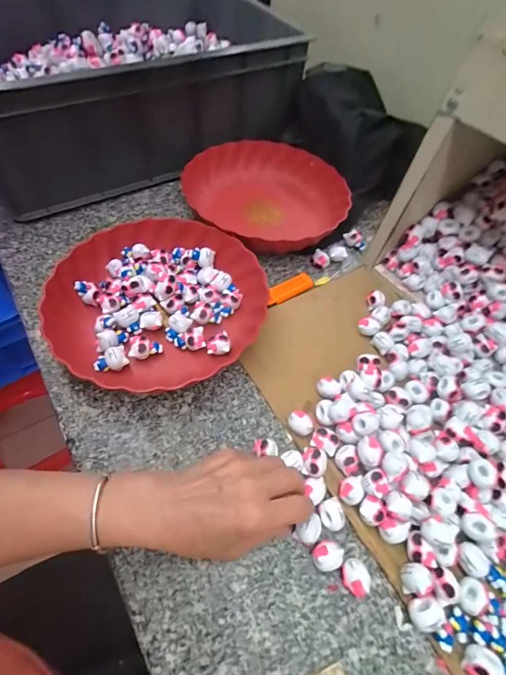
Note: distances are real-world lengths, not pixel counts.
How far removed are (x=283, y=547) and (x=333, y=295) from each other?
0.303m

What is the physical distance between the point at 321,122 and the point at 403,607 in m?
0.642

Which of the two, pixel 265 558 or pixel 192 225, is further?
pixel 192 225

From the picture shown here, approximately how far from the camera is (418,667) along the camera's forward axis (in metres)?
0.283

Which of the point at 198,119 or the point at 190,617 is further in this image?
the point at 198,119

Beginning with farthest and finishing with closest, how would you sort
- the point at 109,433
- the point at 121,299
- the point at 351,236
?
the point at 351,236 > the point at 121,299 > the point at 109,433

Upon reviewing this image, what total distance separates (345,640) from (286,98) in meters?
0.693

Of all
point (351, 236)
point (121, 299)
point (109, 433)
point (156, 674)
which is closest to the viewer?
point (156, 674)

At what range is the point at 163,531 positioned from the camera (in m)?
0.261

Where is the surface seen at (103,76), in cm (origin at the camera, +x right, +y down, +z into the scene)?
(-17.8, -30.9, 42.5)

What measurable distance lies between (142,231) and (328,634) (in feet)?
1.531

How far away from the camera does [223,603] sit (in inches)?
11.61

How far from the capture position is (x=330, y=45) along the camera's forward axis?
33.06 inches

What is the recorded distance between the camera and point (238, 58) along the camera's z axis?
0.501m

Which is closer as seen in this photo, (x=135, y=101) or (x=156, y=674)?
(x=156, y=674)

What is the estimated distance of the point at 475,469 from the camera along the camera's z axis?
332 mm

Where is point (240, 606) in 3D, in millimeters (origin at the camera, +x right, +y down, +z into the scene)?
(-10, 221, 295)

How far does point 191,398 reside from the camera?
0.391 m

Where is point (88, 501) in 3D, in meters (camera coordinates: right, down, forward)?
(-0.125, 0.125, 0.273)

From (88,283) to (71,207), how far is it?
0.190 metres

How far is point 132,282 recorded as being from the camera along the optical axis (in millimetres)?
423

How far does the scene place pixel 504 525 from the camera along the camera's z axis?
322 mm

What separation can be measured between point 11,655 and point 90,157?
0.616 m
